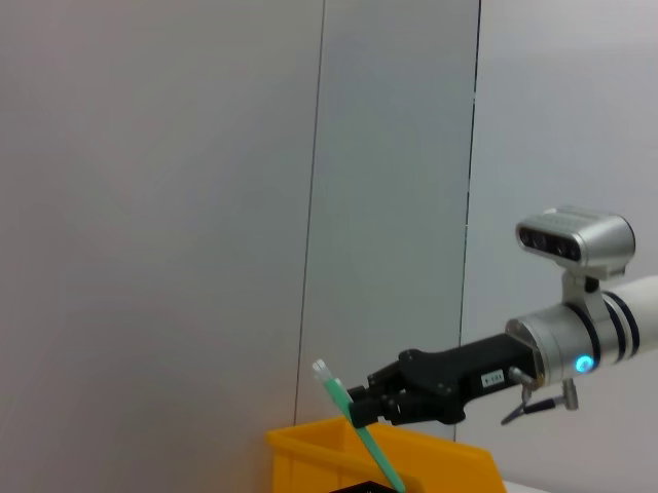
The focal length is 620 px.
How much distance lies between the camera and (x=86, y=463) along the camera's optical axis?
0.498 meters

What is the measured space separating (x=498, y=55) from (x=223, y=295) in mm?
669

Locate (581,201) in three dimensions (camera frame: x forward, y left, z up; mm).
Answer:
(934, -383, 70)

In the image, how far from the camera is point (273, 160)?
658mm

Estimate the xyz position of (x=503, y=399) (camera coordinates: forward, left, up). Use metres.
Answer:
(0.977, -0.281, -0.233)

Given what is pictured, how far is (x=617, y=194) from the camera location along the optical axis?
90.8 centimetres

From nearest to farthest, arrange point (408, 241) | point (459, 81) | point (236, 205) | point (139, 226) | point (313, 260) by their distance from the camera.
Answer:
point (139, 226) → point (236, 205) → point (313, 260) → point (408, 241) → point (459, 81)

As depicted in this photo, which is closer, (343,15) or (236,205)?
(236,205)

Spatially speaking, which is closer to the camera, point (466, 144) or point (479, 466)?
point (479, 466)

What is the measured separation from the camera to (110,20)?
500mm

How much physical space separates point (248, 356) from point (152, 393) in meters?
0.117

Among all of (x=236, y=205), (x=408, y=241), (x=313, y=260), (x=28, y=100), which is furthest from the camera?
(x=408, y=241)

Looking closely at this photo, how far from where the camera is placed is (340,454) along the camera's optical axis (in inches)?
23.26

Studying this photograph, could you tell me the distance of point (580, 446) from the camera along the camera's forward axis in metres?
0.911

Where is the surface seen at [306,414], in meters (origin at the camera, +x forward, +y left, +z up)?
(0.714, 0.017, -0.189)

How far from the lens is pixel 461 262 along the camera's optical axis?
1.020m

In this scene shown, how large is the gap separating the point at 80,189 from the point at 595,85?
0.769 meters

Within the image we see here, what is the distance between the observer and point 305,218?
2.303 feet

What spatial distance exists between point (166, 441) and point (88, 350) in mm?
119

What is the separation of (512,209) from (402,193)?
226 mm

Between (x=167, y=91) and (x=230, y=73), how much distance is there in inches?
3.27

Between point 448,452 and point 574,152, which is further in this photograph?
point 574,152

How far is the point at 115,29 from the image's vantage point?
50.4 cm
